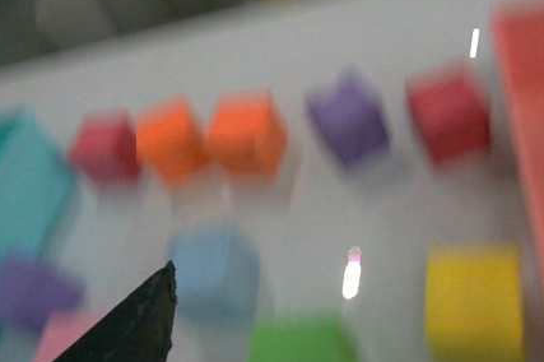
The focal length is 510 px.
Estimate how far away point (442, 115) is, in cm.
43.4
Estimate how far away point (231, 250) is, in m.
0.41
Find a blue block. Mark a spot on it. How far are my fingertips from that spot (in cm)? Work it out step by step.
Where the fingertips would meet: pixel (362, 274), depth ≈ 10.0 cm
Blue block: pixel (214, 259), depth ≈ 40.1 cm
Forward = object depth − fingertip depth = 40.1 − 10.0 = 30.1 cm
Right of the fingertips ≈ -9.3 cm
Down from the fingertips ≈ 5.6 cm
Straight-line distance = √(forward² + right² + down²) = √(30.1² + (-9.3)² + 5.6²) = 32.0 cm
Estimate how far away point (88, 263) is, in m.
0.53
